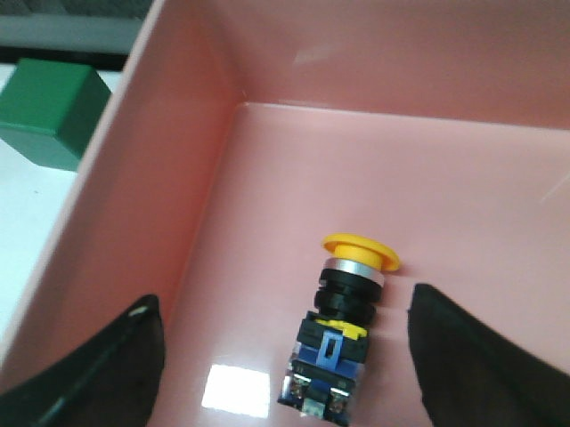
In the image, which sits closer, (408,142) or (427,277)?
(427,277)

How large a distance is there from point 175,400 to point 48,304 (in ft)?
0.308

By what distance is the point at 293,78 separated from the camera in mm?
244

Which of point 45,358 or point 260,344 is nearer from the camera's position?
point 45,358

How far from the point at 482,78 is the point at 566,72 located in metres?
0.036

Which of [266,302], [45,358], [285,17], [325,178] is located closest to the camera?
[45,358]

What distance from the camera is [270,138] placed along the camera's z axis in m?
0.268

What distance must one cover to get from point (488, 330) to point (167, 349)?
0.172 metres

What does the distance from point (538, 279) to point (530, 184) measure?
0.053 metres

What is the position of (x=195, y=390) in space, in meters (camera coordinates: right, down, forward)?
(-0.042, 0.090, 0.212)

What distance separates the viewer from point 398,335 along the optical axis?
21.5 centimetres

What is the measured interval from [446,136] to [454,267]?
0.078 meters

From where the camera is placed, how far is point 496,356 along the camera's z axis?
7.9cm

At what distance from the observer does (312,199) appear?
0.250 meters

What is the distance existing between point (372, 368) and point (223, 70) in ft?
0.570

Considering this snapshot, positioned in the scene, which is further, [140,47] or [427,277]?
[427,277]

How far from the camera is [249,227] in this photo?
246mm

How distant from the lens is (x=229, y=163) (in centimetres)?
26.6

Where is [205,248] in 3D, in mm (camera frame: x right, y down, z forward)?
(-43, 25, 243)

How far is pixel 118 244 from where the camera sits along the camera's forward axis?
0.177 m

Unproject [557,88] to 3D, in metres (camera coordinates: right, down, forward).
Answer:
(0.135, -0.056, 0.216)

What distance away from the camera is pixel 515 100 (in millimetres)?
229

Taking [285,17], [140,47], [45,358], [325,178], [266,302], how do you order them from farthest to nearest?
[325,178], [266,302], [285,17], [140,47], [45,358]
